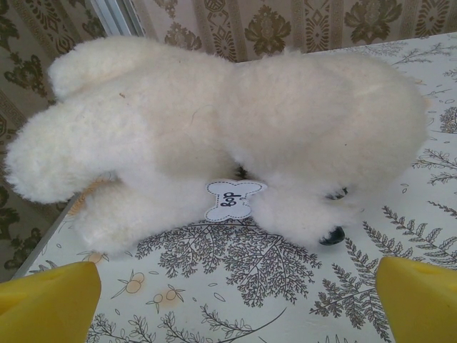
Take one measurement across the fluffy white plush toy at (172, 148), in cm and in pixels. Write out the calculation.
Real size ~ 21.2 cm
Edge pixels: (15, 137), (407, 166)
Size in the image = sqrt((407 - 15)**2 + (166 - 137)**2) = 393 px
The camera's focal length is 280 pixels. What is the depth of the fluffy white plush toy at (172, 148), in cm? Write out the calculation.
Distance = focal length * real size / size in the image = 280 * 21.2 / 393 = 15.1 cm
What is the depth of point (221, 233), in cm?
20.8
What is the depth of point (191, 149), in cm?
14.6
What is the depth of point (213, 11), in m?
0.408
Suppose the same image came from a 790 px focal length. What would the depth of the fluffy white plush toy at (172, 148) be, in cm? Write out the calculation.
Distance = focal length * real size / size in the image = 790 * 21.2 / 393 = 42.6 cm
